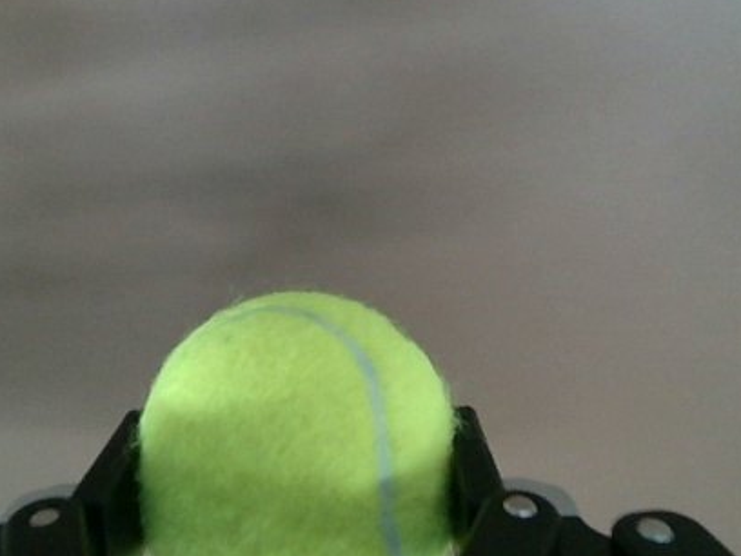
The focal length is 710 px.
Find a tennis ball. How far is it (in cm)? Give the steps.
Position in the image: (296, 431)
Opposite edges: (142, 453), (451, 453)
Size in the image = 451 − 142 = 309 px
True size ≈ 6.0 cm
Depth = focal length × true size ÷ size in the image = 710 × 6.0 ÷ 309 = 13.8 cm
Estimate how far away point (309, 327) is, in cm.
14.1
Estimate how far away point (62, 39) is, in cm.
37.1
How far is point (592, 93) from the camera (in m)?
0.319
